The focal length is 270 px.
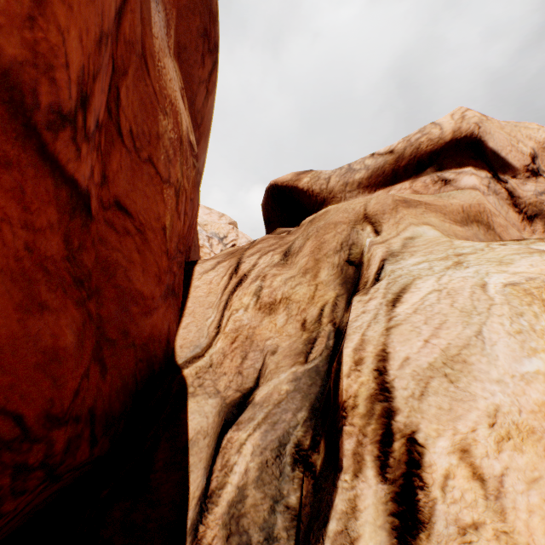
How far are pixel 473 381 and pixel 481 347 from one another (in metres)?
0.35

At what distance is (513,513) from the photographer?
1.70 meters

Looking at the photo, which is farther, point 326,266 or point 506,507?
point 326,266

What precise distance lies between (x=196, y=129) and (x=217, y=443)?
24.3 ft

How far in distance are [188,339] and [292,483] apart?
3.16 metres

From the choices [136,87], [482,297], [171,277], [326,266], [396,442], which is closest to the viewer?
[396,442]

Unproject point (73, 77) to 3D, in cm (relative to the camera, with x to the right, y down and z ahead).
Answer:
(-130, -127, 178)

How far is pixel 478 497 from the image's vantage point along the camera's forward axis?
172 cm

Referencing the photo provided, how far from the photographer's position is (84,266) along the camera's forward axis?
284 centimetres

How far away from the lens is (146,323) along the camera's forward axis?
4.06 meters

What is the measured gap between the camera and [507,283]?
3092mm

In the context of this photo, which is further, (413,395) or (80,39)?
(413,395)

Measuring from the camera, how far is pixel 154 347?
4516mm

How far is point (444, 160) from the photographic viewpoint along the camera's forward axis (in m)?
7.27

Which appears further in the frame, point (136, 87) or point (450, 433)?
point (136, 87)

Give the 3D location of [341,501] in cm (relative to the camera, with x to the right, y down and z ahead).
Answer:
(56, 186, 221)

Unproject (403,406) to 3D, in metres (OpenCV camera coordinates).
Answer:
(1.10, 1.13, 2.29)

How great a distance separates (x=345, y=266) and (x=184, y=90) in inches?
204

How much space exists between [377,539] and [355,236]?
4.42m

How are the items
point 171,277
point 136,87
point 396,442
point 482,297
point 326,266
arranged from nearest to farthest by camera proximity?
point 396,442 < point 482,297 < point 136,87 < point 171,277 < point 326,266

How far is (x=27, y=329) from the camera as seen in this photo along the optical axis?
2.11 m

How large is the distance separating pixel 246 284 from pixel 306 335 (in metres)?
1.64

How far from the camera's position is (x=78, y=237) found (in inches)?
104
